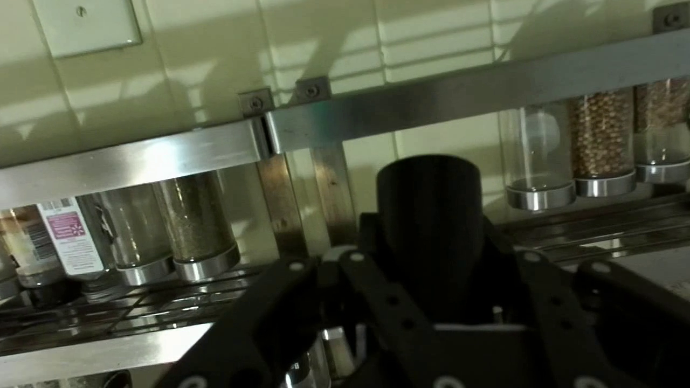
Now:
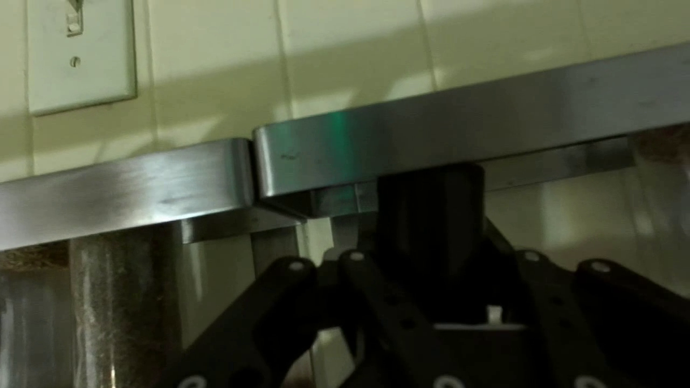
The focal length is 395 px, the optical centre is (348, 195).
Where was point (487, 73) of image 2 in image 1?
[416, 26]
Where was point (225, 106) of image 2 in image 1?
[218, 51]
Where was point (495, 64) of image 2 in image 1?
[422, 19]
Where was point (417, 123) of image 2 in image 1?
[361, 110]
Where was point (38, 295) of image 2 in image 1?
[128, 204]
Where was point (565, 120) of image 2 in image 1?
[442, 110]
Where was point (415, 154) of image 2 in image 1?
[360, 129]
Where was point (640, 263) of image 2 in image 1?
[500, 160]
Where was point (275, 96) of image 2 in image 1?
[257, 43]
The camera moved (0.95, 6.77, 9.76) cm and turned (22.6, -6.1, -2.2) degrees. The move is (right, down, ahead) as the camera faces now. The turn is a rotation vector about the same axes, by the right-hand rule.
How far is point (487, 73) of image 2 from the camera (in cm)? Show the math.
In image 1: (416, 26)
Lens distortion: small
Corrected for the turn = (416, 26) rotated by (-22.6, 6.1, 2.2) degrees = (457, 193)
Disparity in y = 193 - 73 = 120 px
Pixels from centre = 193 - 195 = -2 px
Depth = (focal length * move down - pixels from centre * move ahead) / disparity = (395 * 6.77 - (-2) * 9.76) / 120 = (2674.15 - (-19.52)) / 120 = 2693.67 / 120 = 22.4 cm
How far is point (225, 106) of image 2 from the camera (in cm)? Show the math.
In image 1: (218, 51)
Lens distortion: small
Corrected for the turn = (218, 51) rotated by (-22.6, 6.1, 2.2) degrees = (272, 211)
Disparity in y = 211 - 106 = 105 px
Pixels from centre = 211 - 195 = 16 px
Depth = (focal length * move down - pixels from centre * move ahead) / disparity = (395 * 6.77 - 16 * 9.76) / 105 = (2674.15 - 156.16) / 105 = 2517.99 / 105 = 24.0 cm
